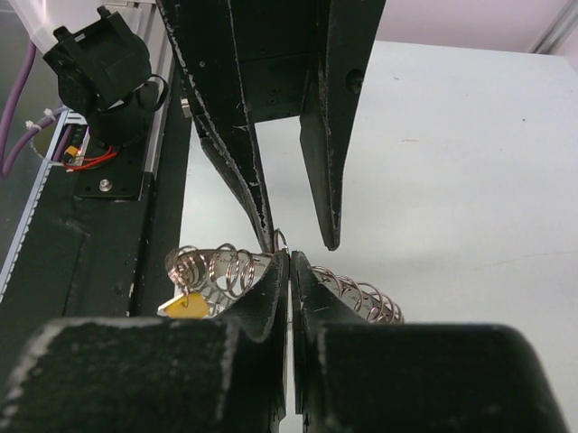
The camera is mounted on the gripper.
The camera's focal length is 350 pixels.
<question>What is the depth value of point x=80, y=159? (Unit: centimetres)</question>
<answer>Maybe 43cm.</answer>
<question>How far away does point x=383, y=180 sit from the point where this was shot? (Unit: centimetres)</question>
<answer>It's 47cm away.</answer>
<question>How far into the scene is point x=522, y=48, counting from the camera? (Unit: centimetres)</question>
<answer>Its depth is about 72cm.</answer>
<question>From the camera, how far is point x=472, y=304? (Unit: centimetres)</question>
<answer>40cm.</answer>
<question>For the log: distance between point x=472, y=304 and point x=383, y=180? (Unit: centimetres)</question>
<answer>It comes to 19cm.</answer>
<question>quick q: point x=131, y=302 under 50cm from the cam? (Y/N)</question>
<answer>Y</answer>
